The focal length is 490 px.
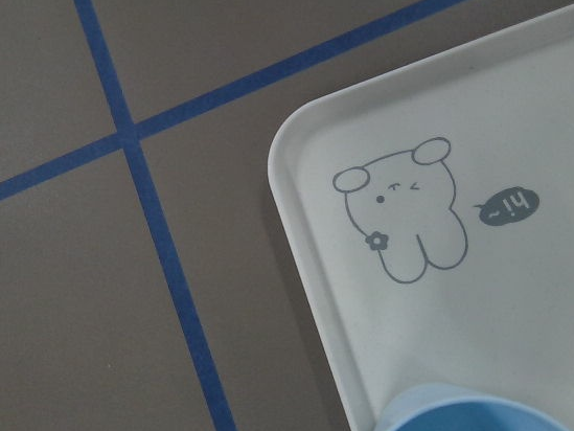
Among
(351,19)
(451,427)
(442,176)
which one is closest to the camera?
(451,427)

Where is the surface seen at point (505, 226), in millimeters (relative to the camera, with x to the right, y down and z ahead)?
(103, 5, 231)

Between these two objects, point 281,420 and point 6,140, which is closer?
point 281,420

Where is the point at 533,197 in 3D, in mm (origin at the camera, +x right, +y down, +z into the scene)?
(117, -9, 231)

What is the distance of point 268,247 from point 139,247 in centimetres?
6.9

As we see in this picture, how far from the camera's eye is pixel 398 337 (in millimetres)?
229

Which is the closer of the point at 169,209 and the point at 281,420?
the point at 281,420

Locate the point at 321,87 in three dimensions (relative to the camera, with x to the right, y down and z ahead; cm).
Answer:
(1.8, -6.7, 25.6)

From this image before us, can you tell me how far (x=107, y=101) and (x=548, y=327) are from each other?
0.252m

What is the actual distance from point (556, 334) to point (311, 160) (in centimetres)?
14.0

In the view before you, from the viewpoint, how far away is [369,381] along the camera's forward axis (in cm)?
22.7

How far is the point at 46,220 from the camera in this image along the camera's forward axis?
26.4 cm

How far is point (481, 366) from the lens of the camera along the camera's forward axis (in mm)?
222

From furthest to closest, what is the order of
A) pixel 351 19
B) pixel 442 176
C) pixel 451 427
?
pixel 351 19
pixel 442 176
pixel 451 427

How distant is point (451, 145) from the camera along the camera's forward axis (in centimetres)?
24.0

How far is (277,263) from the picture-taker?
244 mm

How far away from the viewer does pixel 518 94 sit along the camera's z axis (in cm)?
24.0

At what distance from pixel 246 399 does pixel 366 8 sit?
209mm

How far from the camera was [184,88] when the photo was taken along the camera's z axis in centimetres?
26.6

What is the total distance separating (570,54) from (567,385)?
0.515 feet

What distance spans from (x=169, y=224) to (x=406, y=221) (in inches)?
4.75

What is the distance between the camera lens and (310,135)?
24.8 centimetres
